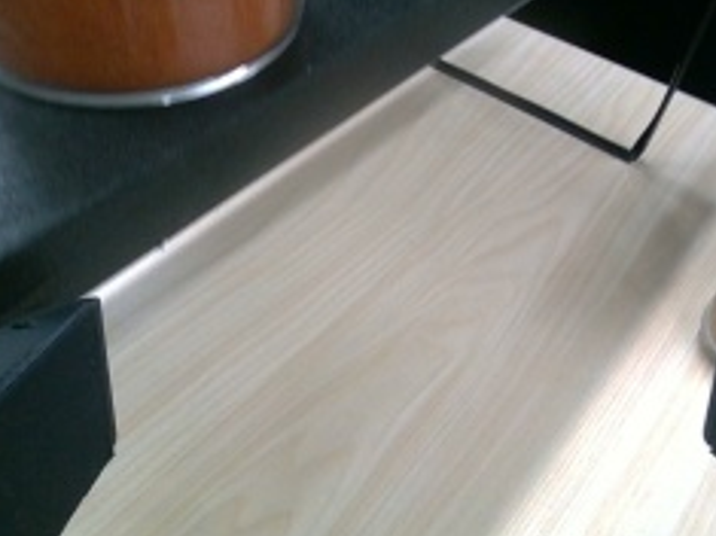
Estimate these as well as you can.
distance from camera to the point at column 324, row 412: 28.9 cm.
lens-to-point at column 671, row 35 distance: 54.6 cm.
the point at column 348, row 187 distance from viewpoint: 39.5 cm.
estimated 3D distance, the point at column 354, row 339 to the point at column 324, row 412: 4.3 cm.
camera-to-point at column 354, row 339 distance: 31.8 cm.
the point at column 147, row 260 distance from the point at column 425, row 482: 18.2 cm.
